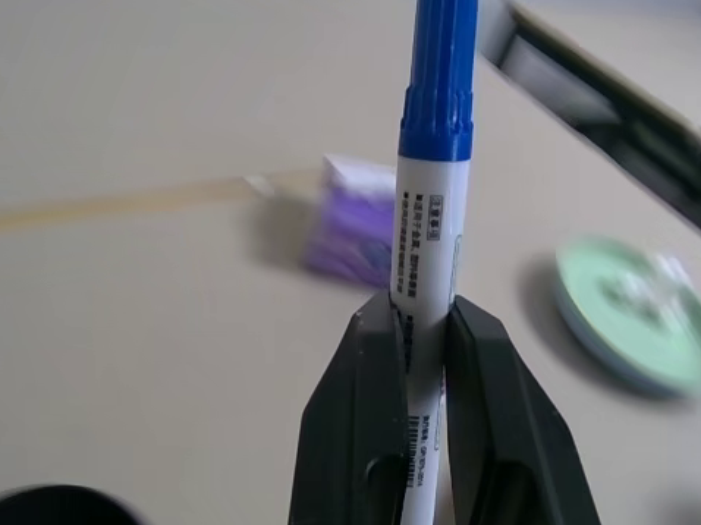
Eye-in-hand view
> The blue-capped marker at (430,208) — depth? In centimetres, please. No need to be exact.
That's 11 centimeters.
> Work out whether pixel (443,355) or pixel (207,242) is the more distant one.
Pixel (207,242), it's more distant.
> Of pixel (368,461) and pixel (547,280), which is a longer way from the camera?
Pixel (547,280), by depth.
> How far is pixel (472,279) from me, looking through this camera? In centimetres, please. No need to be exact.
That's 51 centimeters.
